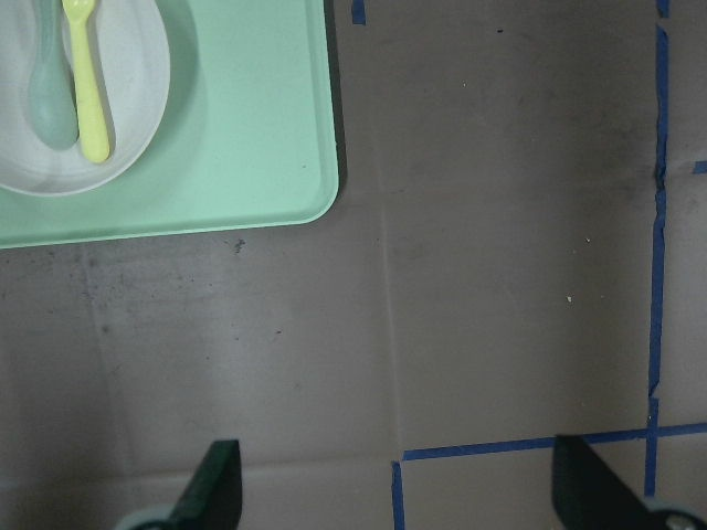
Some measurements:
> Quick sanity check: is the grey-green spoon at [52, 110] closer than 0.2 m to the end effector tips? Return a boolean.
False
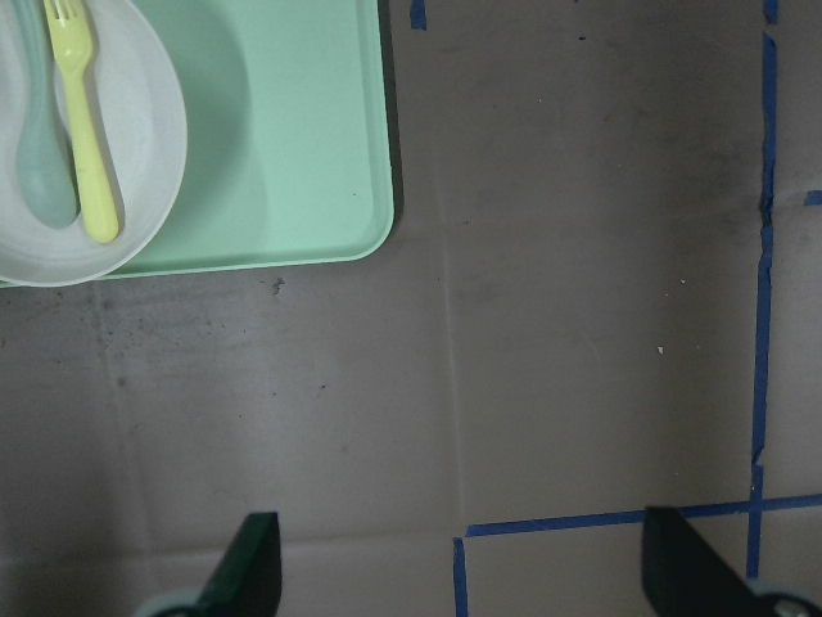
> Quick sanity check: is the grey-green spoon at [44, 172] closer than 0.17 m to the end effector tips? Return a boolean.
False
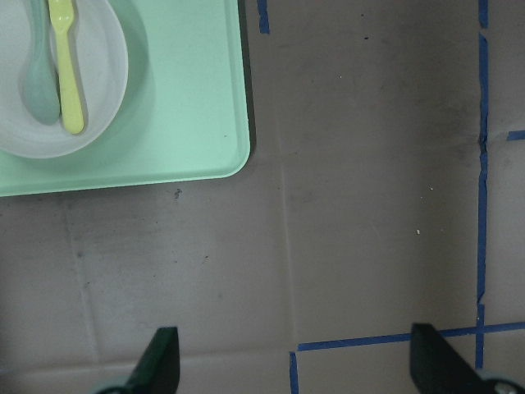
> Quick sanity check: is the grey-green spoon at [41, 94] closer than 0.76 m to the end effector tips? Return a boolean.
True
